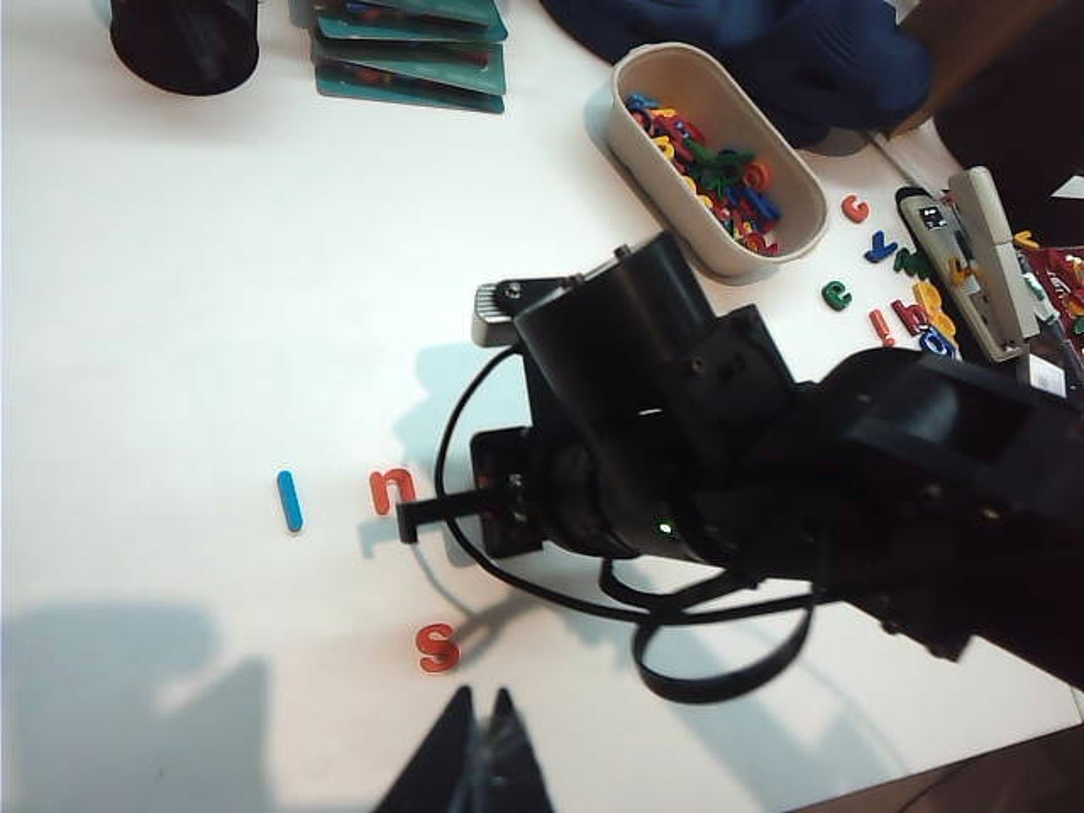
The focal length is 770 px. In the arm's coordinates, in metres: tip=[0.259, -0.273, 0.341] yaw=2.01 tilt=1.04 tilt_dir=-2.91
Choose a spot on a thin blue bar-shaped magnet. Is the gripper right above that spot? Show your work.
Thin blue bar-shaped magnet: at (288, 492)
Spot straight below the gripper: (303, 791)
Gap right in the image ≈ -0.031 m
Gap up in the image ≈ 0.136 m
Image right, in the arm's axes = (cos(yaw), sin(yaw)) = (cos(2.01), sin(2.01)) = (-0.425, 0.905)
Image up, in the arm's axes = (-sin(yaw), cos(yaw)) = (-0.905, -0.425)
Move = gap right × image right + gap up × image up = -0.031 × (-0.425, 0.905) + 0.136 × (-0.905, -0.425) = (-0.110, -0.086) m
Target = tip + move = (0.259, -0.273) + (-0.110, -0.086) = (0.149, -0.359) m
Distance to move = √((-0.110)² + (-0.086)²) = 0.140 m
Lined up (within 0.02 m)? 0.140 ≥ 0.02, so no
